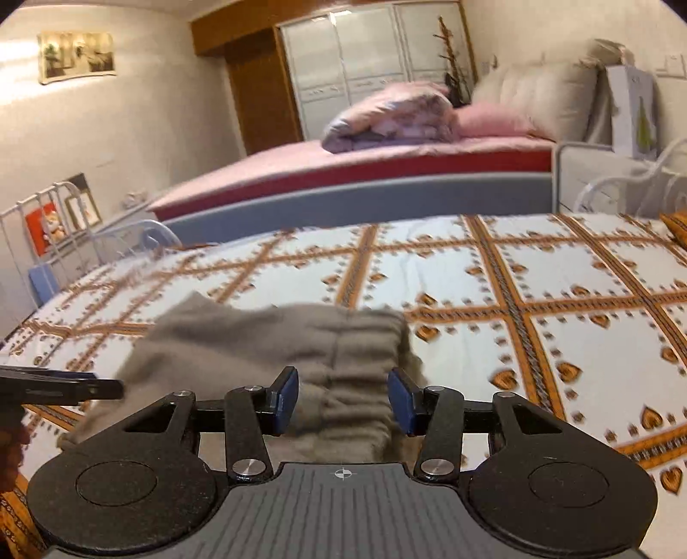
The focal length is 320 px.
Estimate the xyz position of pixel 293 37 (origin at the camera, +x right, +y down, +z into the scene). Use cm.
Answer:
(-59.1, -310.5, 289.4)

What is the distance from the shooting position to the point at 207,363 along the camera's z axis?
251 mm

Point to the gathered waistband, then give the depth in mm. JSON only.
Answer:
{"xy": [365, 339], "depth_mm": 221}

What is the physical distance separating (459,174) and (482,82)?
1.76 meters

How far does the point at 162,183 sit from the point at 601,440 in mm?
3566

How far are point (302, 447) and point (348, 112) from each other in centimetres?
138.5

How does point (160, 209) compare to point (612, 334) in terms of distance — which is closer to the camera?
point (612, 334)

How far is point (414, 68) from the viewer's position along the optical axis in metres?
2.90

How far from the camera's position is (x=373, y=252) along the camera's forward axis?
508 millimetres

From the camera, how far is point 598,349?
0.24m

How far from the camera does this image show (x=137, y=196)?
7.391 feet

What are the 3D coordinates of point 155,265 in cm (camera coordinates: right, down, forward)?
(-46.3, -7.8, 69.7)

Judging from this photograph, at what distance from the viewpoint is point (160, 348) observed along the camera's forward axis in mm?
269

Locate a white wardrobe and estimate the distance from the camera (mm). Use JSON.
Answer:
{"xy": [365, 63], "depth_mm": 2983}

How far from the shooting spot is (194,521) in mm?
39

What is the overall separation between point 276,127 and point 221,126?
0.78 metres

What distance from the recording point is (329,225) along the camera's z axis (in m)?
1.19

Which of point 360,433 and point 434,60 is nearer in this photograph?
point 360,433
